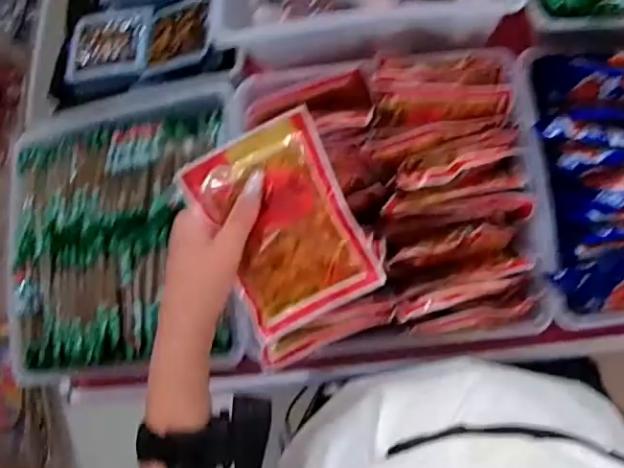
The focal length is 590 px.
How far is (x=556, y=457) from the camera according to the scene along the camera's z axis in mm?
286

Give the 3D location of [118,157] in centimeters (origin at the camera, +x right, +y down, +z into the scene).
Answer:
(-21.7, -8.8, 63.5)

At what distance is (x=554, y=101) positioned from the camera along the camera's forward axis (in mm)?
563

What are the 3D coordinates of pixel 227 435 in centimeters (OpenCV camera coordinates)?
(-6.4, 14.0, 40.0)

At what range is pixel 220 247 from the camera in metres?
0.39

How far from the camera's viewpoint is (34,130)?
2.144 ft

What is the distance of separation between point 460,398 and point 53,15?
0.68 metres

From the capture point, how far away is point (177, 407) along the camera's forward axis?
37.5 cm

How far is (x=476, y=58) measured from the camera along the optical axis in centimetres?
56.8

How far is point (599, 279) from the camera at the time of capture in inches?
19.34

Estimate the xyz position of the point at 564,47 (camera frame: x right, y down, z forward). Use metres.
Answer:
(0.252, -0.201, 0.555)

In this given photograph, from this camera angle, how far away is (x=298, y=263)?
406mm

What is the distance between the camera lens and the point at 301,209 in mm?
405
